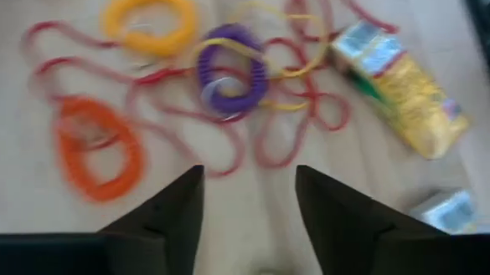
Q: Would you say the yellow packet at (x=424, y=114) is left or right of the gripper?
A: right
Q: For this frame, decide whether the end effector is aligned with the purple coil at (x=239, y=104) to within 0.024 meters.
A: Yes.
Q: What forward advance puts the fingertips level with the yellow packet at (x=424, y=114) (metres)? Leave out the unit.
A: 0.057
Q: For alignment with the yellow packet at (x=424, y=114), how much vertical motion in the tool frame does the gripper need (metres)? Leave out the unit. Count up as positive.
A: 0.008
